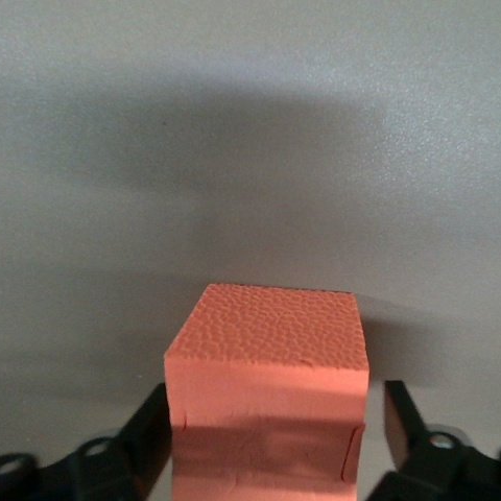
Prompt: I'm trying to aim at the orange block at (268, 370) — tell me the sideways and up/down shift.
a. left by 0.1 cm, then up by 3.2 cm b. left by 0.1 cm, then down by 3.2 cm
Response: a.

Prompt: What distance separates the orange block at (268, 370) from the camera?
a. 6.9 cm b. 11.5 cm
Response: b.

